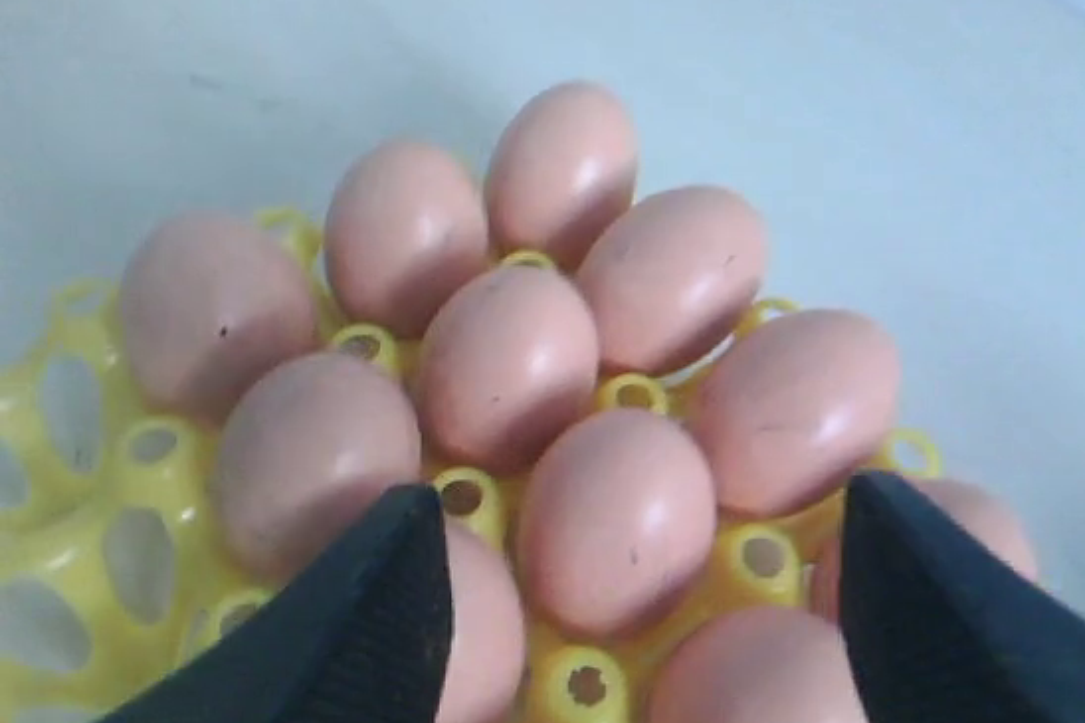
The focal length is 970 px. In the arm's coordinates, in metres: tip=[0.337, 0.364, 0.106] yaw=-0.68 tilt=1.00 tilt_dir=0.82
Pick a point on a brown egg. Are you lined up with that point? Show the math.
Brown egg: at (218, 308)
Going straight down, the gripper lands at: (577, 717)
Offset right in the picture ≈ -0.083 m
Offset up in the picture ≈ 0.078 m
Picture right, in the arm's axes = (cos(yaw), sin(yaw)) = (cos(-0.68), sin(-0.68)) = (0.778, -0.629)
Picture up, in the arm's axes = (-sin(yaw), cos(yaw)) = (0.629, 0.778)
Move = offset right × picture right + offset up × picture up = -0.083 × (0.778, -0.629) + 0.078 × (0.629, 0.778) = (-0.016, 0.113) m
New position = tip + move = (0.337, 0.364) + (-0.016, 0.113) = (0.321, 0.477) m
Length of the move = √((-0.016)² + 0.113²) = 0.114 m
Lined up (within 0.02 m)? 0.114 ≥ 0.02, so no
